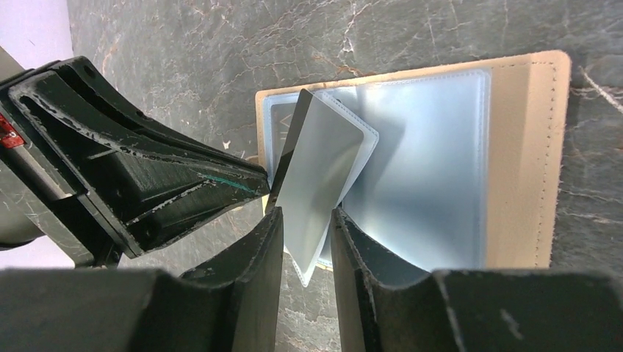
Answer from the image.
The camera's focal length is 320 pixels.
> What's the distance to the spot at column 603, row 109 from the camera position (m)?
0.096 meters
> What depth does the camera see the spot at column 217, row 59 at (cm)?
23.8 centimeters
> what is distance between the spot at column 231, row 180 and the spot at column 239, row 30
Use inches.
4.2 inches
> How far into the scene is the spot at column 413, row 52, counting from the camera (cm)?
13.4 centimeters
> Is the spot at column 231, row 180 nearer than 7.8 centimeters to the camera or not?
nope
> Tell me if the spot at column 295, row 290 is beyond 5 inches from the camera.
yep
